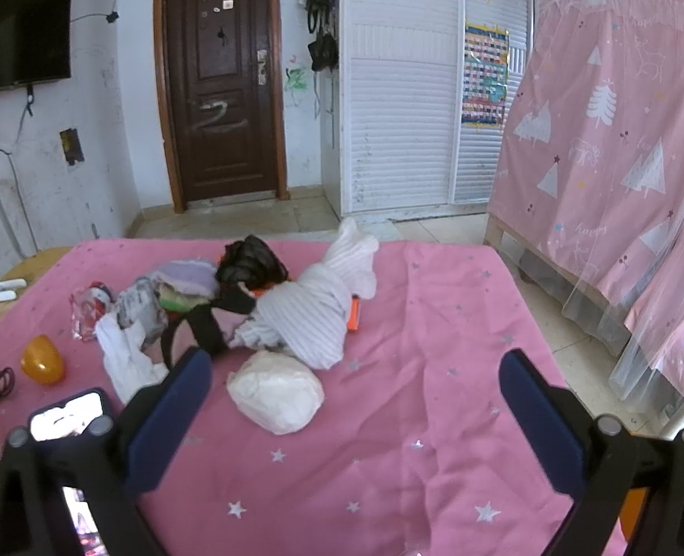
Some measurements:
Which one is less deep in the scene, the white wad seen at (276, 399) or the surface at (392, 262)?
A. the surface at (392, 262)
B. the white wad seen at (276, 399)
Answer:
B.
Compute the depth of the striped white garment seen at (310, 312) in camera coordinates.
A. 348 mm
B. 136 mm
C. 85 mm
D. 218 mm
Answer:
D.
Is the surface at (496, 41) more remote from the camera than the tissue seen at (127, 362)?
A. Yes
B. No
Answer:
A.
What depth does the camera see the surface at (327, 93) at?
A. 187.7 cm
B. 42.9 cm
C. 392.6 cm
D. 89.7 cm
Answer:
A.
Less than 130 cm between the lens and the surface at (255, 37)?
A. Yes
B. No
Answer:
B.
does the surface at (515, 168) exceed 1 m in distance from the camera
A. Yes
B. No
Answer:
A.
